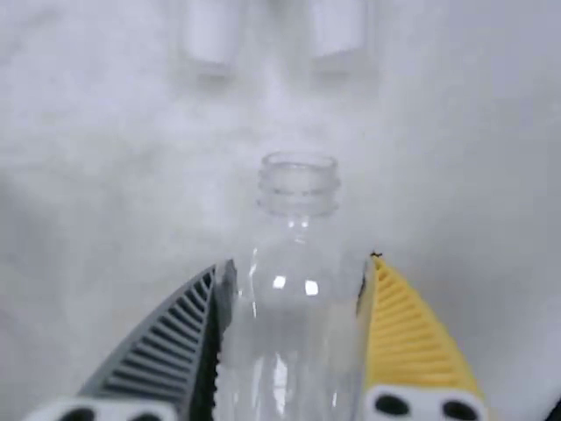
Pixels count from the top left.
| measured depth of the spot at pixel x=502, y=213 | 0.140 meters. |
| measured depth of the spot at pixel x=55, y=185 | 0.140 meters. |
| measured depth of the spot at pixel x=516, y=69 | 0.124 meters. |
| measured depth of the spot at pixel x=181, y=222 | 0.143 meters. |
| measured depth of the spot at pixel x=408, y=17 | 0.120 meters. |
